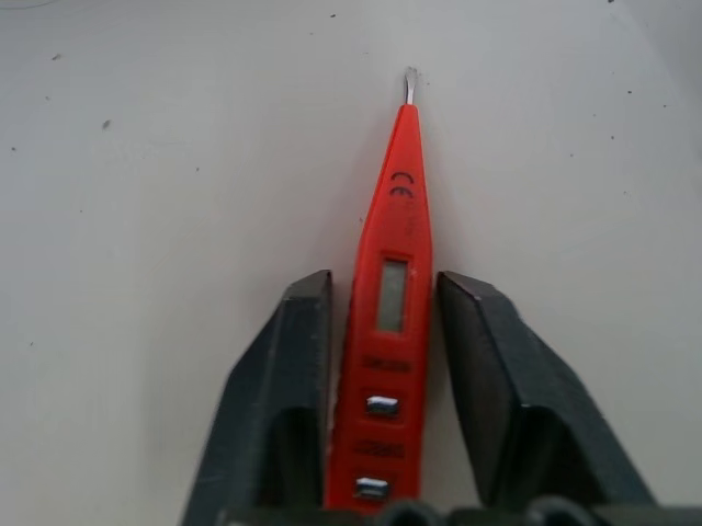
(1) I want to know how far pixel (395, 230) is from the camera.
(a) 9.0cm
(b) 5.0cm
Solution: a
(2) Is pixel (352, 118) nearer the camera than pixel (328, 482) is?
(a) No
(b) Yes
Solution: a
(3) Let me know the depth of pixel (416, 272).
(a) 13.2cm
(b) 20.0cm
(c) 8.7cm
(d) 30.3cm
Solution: c
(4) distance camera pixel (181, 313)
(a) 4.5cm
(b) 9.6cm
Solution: b
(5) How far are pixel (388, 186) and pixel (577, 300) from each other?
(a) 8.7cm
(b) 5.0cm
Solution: b
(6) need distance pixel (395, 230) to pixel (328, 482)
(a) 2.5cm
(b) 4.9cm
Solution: b
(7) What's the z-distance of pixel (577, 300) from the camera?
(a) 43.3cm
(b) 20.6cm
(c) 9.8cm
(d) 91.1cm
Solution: c
